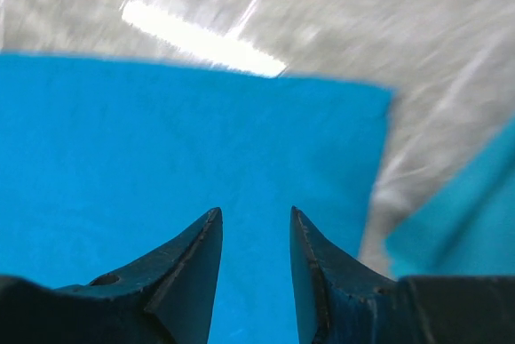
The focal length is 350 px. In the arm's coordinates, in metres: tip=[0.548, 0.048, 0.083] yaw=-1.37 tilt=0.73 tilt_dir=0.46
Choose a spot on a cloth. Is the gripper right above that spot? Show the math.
Cloth: at (482, 226)
Going straight down, the gripper lands at: (283, 186)
Error right in the image ≈ 0.101 m
Error up in the image ≈ -0.009 m
Image right, in the arm's axes = (cos(yaw), sin(yaw)) = (cos(-1.37), sin(-1.37)) = (0.199, -0.980)
Image up, in the arm's axes = (-sin(yaw), cos(yaw)) = (0.980, 0.199)
Move = error right × image right + error up × image up = 0.101 × (0.199, -0.980) + (-0.009) × (0.980, 0.199) = (0.011, -0.101) m
Target = tip + move = (0.548, 0.048) + (0.011, -0.101) = (0.559, -0.053) m
Length of the move = √(0.011² + (-0.101)²) = 0.102 m
Lined up (within 0.02 m)? 0.102 ≥ 0.02, so no
